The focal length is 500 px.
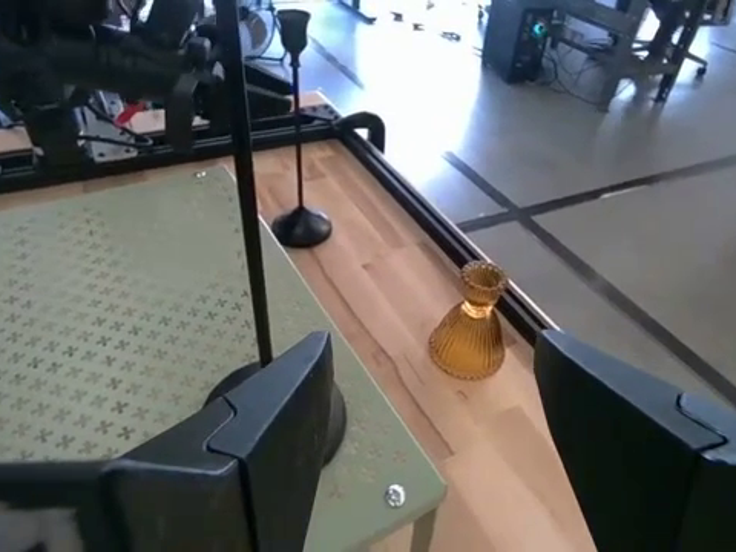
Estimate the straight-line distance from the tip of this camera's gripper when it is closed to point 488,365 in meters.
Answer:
0.35

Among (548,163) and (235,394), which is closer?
(235,394)

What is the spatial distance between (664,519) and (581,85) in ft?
12.82

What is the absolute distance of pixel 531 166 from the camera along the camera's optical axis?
8.579ft

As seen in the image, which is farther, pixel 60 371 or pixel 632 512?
pixel 60 371

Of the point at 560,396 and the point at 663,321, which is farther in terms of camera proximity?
the point at 663,321

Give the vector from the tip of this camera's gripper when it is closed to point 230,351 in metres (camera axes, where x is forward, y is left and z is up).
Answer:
(0.164, 0.090, -0.023)

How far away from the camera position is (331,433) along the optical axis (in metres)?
0.22

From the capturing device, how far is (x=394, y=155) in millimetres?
2622

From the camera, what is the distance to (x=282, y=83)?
0.50 metres

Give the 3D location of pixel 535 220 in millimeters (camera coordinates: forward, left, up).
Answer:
(2237, -769, 256)

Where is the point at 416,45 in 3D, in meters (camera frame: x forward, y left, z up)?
(4.124, -0.409, 1.925)

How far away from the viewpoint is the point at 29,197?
0.62 m

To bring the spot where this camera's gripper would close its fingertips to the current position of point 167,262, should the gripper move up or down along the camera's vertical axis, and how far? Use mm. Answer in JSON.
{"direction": "up", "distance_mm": 26}

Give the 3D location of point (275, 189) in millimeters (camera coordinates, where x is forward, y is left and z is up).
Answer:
(658, 119, 113)

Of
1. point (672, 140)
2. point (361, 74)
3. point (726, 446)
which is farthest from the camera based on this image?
point (361, 74)

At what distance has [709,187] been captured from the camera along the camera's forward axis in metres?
2.52

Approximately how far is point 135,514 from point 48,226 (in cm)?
37.6

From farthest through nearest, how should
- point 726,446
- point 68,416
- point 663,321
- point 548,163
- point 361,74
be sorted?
1. point 361,74
2. point 548,163
3. point 663,321
4. point 68,416
5. point 726,446

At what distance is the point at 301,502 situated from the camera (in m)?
0.08

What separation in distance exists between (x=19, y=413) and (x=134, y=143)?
46.6 centimetres

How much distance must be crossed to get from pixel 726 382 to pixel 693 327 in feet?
0.82

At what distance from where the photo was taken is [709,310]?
5.980ft

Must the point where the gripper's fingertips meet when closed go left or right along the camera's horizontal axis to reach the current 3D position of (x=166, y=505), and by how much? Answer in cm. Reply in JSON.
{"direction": "left", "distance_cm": 3.3}

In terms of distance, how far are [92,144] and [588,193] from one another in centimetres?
230.7

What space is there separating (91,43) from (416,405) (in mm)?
408

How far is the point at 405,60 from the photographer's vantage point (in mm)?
3811
